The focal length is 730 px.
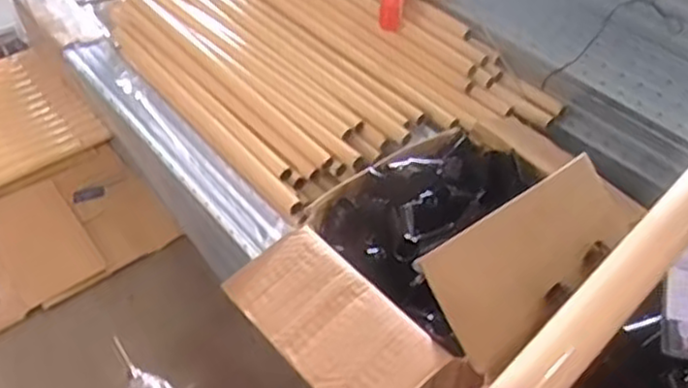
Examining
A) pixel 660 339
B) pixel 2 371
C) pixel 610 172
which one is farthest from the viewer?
pixel 610 172

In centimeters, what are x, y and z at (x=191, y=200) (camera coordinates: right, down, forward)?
(-23.9, 1.0, 115.1)

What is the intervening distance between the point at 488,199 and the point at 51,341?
2.245ft

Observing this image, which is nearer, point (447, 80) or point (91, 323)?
point (91, 323)

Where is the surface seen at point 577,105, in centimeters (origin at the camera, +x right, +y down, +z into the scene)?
(39.6, -15.1, 124.2)

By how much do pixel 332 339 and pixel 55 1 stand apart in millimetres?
1009

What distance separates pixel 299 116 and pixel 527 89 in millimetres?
412

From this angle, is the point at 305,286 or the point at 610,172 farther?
the point at 610,172

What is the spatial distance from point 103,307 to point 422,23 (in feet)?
2.44

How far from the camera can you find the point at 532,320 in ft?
2.69

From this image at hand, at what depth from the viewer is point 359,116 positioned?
1.21 meters

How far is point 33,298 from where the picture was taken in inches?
45.77

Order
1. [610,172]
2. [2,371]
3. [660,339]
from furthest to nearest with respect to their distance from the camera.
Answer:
1. [610,172]
2. [2,371]
3. [660,339]

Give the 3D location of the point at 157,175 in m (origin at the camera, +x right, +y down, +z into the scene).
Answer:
(-0.310, -0.032, 1.218)

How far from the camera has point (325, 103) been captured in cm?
124.2

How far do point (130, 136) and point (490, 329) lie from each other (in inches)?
28.97

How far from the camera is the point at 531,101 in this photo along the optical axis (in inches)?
50.61

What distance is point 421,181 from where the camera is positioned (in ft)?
3.13

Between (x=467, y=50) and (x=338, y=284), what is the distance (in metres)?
0.61

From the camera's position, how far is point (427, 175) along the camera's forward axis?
3.296 ft

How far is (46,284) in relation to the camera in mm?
1185

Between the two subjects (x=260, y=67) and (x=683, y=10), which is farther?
(x=260, y=67)

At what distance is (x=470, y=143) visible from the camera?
1.08 metres
